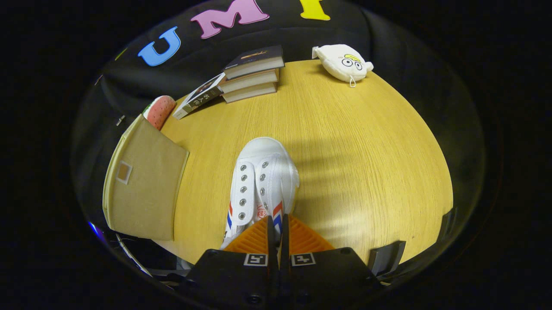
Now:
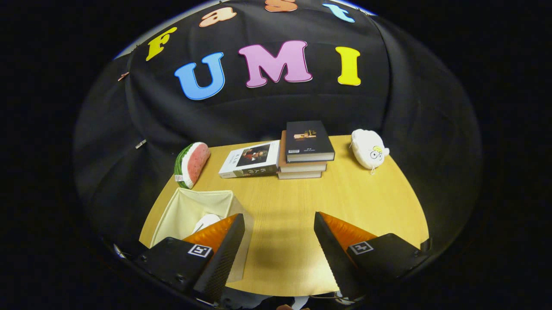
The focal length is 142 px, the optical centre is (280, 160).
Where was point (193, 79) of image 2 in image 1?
[153, 51]
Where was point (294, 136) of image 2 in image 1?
[241, 57]
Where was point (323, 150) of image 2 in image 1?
[267, 57]
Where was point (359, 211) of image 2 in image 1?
[329, 127]
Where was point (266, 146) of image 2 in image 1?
[217, 77]
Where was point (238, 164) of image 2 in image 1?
[188, 100]
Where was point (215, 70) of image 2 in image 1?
[171, 39]
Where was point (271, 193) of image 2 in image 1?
[214, 120]
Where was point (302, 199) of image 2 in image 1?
[246, 119]
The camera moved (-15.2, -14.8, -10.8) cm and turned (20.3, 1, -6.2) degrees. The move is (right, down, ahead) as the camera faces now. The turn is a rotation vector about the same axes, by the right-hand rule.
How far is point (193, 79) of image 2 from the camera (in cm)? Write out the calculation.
In image 1: (153, 51)
Lens distortion: too large to triangulate
Estimated depth ≈ 58.5 cm
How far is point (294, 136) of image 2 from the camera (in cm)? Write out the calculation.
In image 1: (241, 57)
Lens distortion: too large to triangulate
Estimated depth ≈ 55.2 cm
